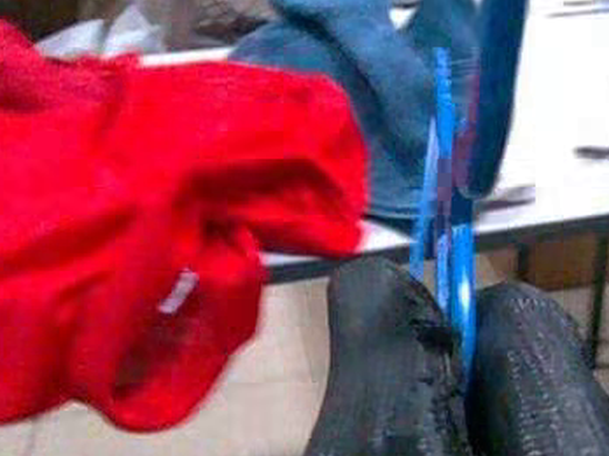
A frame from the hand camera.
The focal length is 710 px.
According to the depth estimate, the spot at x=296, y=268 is 46 cm from the camera.
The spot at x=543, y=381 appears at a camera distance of 7 cm.
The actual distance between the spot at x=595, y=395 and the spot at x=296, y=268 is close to 40 cm.
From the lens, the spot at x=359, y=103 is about 56 cm away.
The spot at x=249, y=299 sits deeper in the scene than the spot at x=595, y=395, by 39 cm.
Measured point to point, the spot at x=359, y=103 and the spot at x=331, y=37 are 7 cm apart.
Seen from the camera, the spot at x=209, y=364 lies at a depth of 46 cm.
